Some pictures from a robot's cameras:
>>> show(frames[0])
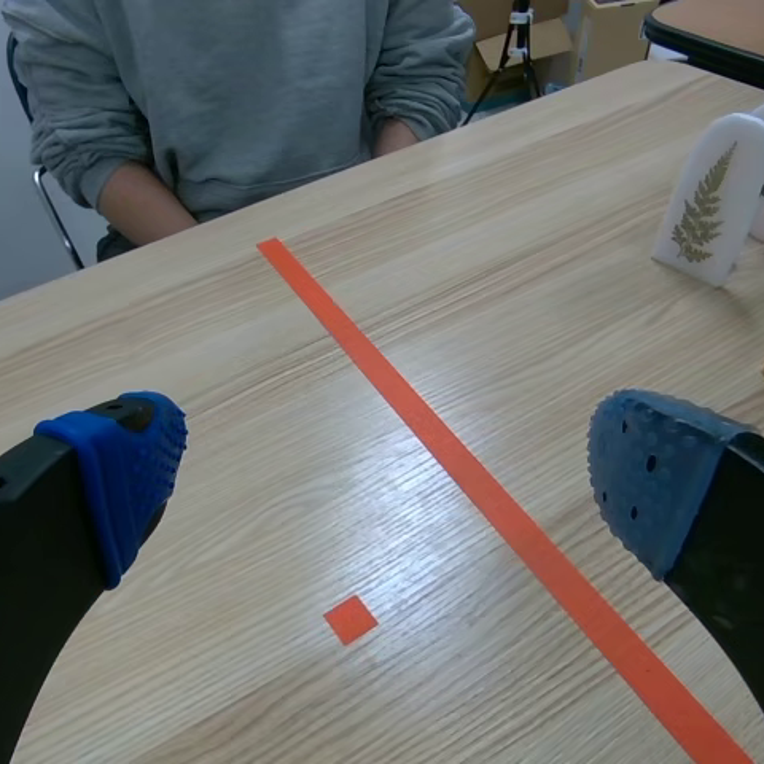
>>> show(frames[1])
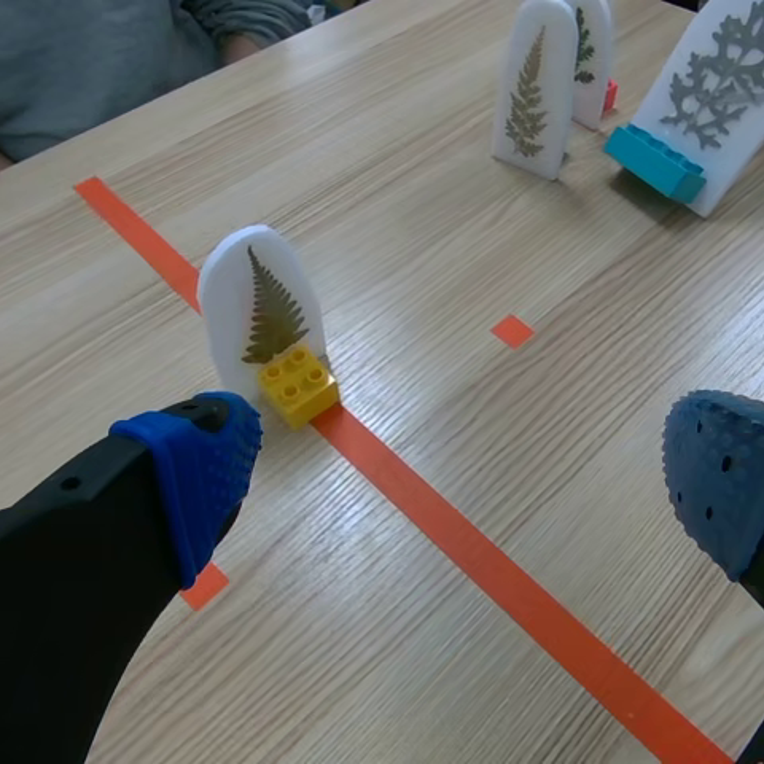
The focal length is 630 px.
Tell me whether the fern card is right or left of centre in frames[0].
right
